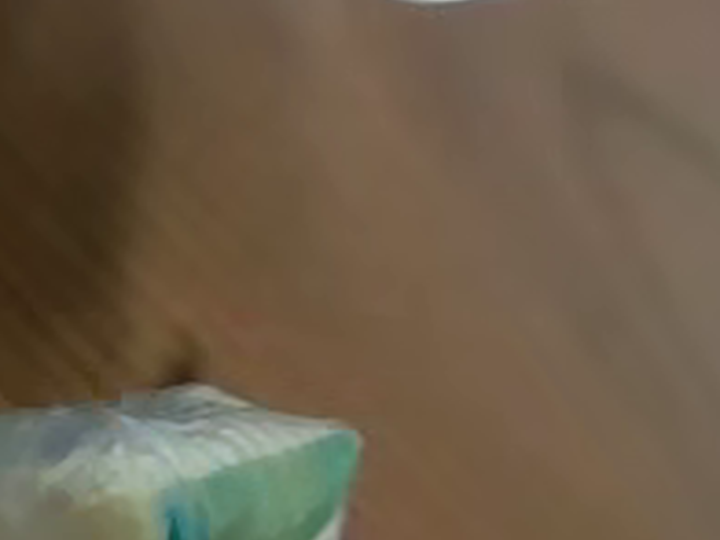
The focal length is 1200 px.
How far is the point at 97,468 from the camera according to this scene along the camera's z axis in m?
0.10

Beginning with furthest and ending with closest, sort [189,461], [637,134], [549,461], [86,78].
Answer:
[637,134] → [549,461] → [86,78] → [189,461]

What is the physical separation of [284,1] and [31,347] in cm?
9.6

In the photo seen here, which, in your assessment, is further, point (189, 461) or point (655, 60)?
point (655, 60)

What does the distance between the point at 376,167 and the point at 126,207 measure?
7.5 centimetres

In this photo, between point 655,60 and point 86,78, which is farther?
point 655,60

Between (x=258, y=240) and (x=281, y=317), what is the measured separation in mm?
18

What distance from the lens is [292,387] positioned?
270mm

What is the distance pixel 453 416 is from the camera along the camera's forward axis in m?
0.32

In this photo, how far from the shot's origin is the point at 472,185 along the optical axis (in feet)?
1.04

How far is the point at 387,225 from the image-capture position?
291 millimetres

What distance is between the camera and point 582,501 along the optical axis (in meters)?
0.36

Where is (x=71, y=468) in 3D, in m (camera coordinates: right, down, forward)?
(-0.023, 0.016, 0.094)

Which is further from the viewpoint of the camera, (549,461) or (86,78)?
(549,461)

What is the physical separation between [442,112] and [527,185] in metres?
0.04

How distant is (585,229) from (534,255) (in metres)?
0.03

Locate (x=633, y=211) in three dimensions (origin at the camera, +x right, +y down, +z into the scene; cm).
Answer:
(7.6, -1.7, 37.8)

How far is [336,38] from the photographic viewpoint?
274 mm

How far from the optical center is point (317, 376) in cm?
27.6

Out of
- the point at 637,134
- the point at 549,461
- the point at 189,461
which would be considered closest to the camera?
the point at 189,461

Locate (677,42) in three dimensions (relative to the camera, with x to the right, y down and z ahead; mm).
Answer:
(91, -68, 391)

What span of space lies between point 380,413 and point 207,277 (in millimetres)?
65

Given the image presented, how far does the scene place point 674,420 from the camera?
1.321 ft
